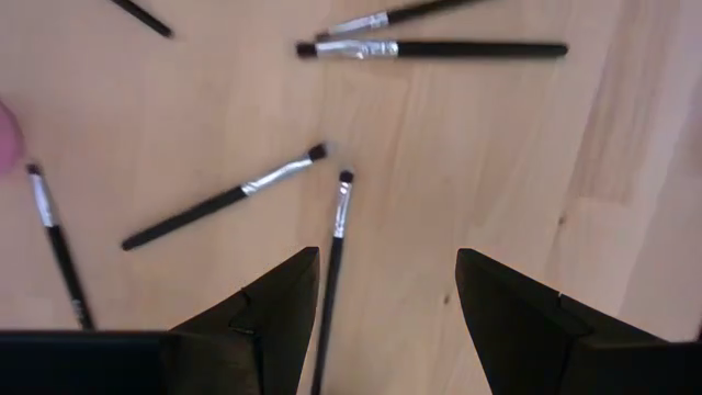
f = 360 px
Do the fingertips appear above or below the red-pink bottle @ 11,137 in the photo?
The fingertips appear below the red-pink bottle @ 11,137 in the photo.
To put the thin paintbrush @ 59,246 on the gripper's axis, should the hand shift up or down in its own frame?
Move the gripper down.
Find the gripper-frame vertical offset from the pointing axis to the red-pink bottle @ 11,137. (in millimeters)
Move 22 millimeters up.
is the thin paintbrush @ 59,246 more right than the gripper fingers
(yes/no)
no
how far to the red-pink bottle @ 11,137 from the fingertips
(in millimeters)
Estimated at 223 millimeters.
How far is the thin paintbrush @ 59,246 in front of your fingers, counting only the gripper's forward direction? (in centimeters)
Close to 8.8 centimeters.
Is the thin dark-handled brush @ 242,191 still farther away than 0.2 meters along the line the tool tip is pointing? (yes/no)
no
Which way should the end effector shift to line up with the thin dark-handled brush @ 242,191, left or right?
Confirmed: left.
